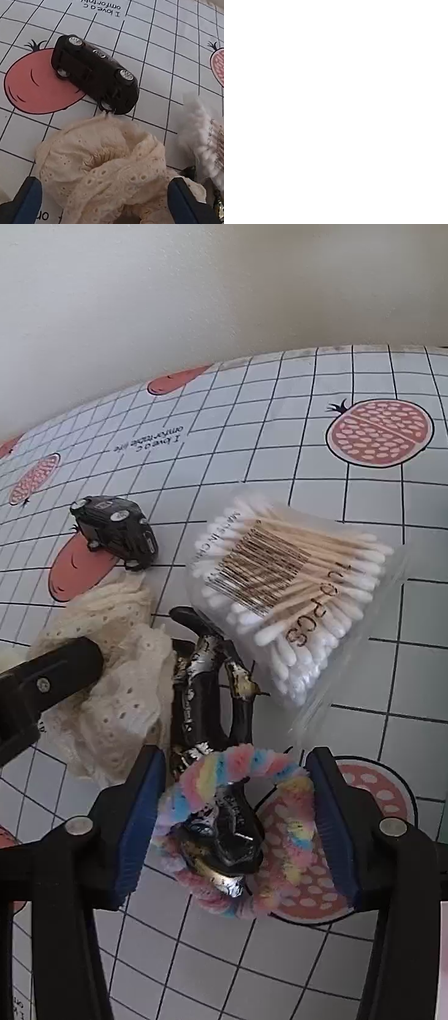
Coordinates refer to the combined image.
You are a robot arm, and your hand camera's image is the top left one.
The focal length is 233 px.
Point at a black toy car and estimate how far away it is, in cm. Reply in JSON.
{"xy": [95, 73], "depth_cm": 15.8}
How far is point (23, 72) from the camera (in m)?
0.175
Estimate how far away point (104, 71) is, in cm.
15.4
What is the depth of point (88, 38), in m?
0.202
